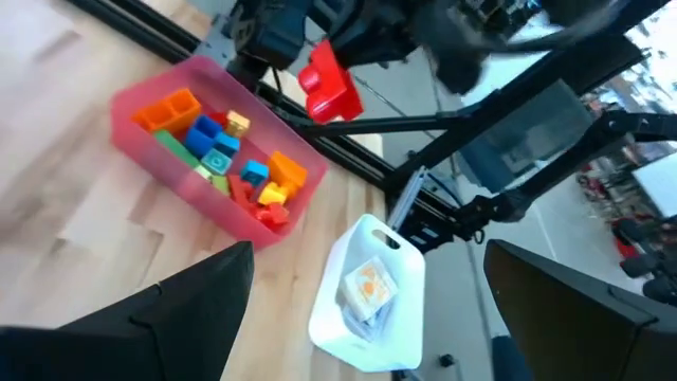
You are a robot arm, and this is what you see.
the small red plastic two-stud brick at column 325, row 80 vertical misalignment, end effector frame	5 centimeters up
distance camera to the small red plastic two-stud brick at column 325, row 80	27 centimeters
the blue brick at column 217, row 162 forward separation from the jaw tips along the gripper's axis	36 centimeters
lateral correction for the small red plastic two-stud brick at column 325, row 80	left
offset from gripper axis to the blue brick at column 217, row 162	18 centimeters left, 6 centimeters down
